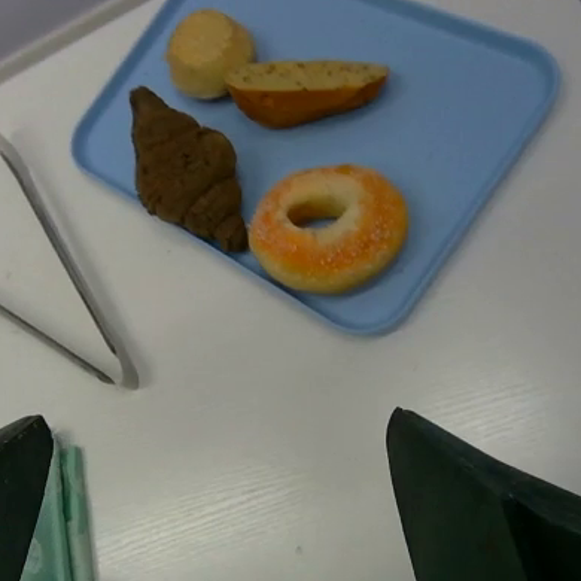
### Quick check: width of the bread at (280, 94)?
4.1 centimetres.

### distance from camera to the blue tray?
37.8 centimetres.

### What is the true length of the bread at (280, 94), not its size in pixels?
9.6 centimetres.

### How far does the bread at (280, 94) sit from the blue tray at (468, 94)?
12.2 centimetres.

